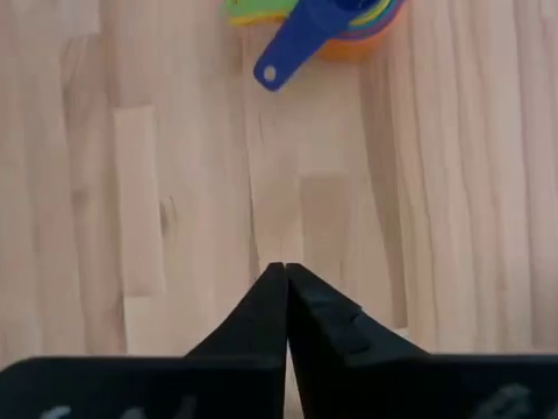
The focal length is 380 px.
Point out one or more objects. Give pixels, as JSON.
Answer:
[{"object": "dark blue handle", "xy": [290, 52]}]

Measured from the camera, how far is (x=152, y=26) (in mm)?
366

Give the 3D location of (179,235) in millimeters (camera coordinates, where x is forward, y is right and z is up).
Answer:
(367, -99, -26)

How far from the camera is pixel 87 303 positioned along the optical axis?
14.47 inches

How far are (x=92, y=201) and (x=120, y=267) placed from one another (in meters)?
0.072

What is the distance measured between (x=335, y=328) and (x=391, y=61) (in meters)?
0.352

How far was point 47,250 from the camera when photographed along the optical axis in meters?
0.368

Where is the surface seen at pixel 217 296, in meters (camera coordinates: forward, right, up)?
(0.367, -0.061, -0.085)

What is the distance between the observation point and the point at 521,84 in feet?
1.197

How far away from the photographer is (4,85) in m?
0.368

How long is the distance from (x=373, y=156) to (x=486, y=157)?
10.4 centimetres

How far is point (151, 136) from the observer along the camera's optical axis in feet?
1.203

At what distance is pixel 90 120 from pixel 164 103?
0.258 feet

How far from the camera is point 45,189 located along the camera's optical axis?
1.205 feet

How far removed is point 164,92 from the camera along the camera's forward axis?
1.202 feet
